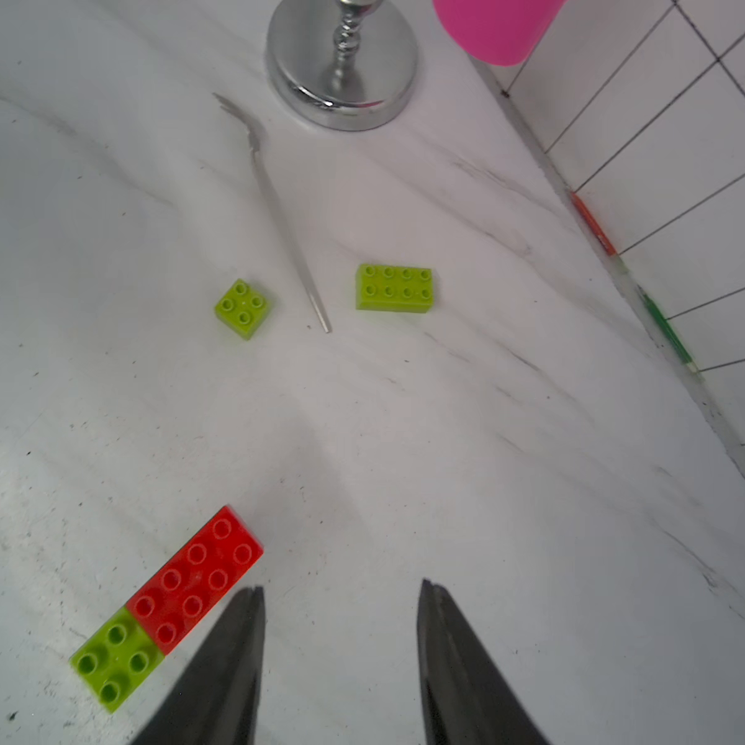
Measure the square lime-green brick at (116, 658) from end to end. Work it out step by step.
Physical span ≈ 3.2 cm
Opposite edges: (93, 635), (141, 683)
Span in the image = √((141 - 93)² + (683 - 635)²) = 68 px
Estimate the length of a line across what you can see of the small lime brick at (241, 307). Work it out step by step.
Physical span ≈ 3.4 cm
Opposite edges: (224, 295), (261, 322)
Span in the image = √((261 - 224)² + (322 - 295)²) = 46 px
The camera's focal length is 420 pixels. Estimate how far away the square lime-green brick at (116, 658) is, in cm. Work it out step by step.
Depth = focal length × physical span / span in the image = 420 × 3.2 / 68 = 19.8 cm
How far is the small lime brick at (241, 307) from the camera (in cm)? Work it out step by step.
Depth = focal length × physical span / span in the image = 420 × 3.4 / 46 = 31.0 cm
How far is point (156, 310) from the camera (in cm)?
33.3
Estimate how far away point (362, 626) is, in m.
0.306
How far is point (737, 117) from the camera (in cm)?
30.5
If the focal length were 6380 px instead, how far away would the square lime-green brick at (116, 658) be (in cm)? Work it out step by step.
Depth = focal length × physical span / span in the image = 6380 × 3.2 / 68 = 300.2 cm
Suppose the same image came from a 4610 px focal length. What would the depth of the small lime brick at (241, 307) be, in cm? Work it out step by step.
Depth = focal length × physical span / span in the image = 4610 × 3.4 / 46 = 340.7 cm
